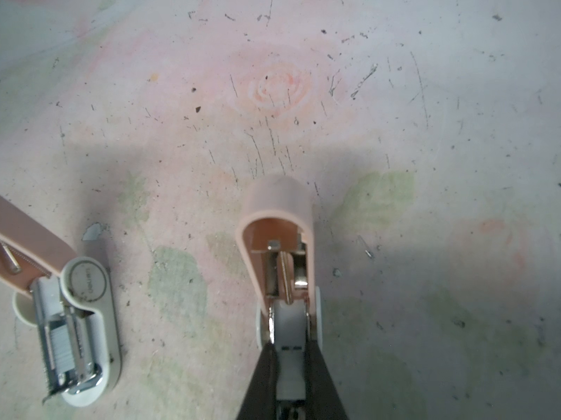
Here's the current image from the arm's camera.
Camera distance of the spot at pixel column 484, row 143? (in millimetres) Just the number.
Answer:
128
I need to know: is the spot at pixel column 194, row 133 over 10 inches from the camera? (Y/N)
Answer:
N
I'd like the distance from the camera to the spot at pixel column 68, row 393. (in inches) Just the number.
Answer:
4.7
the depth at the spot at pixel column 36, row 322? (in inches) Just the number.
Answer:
4.6
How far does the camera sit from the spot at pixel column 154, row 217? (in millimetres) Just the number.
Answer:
143
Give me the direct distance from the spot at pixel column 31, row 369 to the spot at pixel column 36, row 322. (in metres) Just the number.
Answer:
0.038
